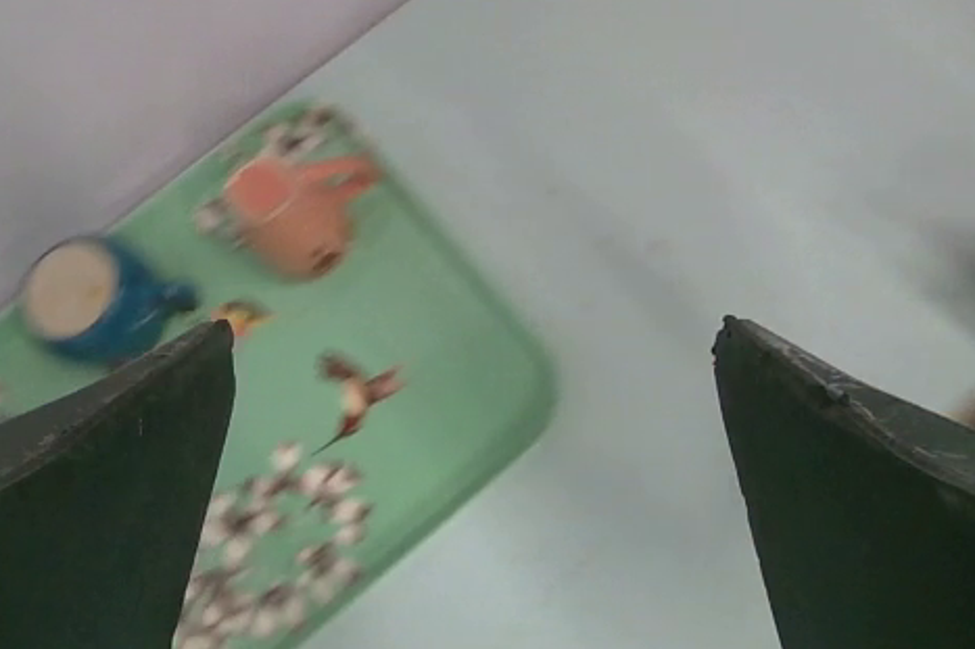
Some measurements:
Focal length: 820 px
Operator: Measure how far the mug at (x=291, y=205) is from the gripper's fingertips. [m] A rough figure will do.
Robot: 0.36 m
